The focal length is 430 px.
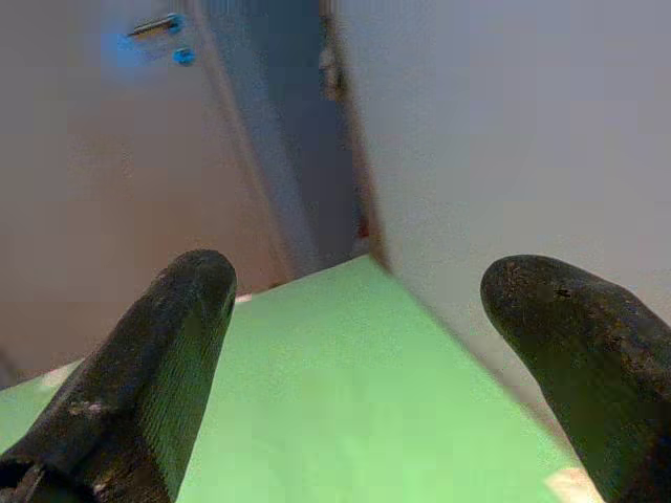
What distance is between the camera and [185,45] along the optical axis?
102.9 centimetres

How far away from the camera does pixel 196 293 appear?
0.079m

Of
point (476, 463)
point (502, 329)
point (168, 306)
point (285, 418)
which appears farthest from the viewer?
point (285, 418)

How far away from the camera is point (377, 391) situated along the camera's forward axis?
417mm

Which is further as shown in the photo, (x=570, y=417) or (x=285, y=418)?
(x=285, y=418)

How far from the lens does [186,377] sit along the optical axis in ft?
0.233

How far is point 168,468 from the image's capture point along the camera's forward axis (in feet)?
0.218

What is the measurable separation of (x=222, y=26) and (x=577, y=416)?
115.5 centimetres

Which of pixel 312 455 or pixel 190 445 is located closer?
pixel 190 445

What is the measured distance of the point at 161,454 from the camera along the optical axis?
0.064 metres

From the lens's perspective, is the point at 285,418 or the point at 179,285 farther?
the point at 285,418

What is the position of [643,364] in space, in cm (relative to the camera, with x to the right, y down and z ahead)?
(4.5, 1.7, 6.2)

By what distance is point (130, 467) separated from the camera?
0.058 m

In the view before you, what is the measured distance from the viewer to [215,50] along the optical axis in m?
1.054

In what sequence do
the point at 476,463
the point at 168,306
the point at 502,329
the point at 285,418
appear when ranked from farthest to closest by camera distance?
the point at 285,418, the point at 476,463, the point at 502,329, the point at 168,306

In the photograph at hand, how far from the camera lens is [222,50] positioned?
1059 millimetres

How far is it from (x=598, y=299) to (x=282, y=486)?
341 mm

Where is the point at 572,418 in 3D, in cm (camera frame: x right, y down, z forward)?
(4.3, 3.1, 7.7)

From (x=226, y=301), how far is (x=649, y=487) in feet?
0.264

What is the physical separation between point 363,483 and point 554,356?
0.298 metres

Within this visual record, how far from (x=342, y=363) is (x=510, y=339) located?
0.394 metres

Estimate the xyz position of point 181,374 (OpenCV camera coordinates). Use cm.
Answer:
(-2.5, 2.1, 6.9)
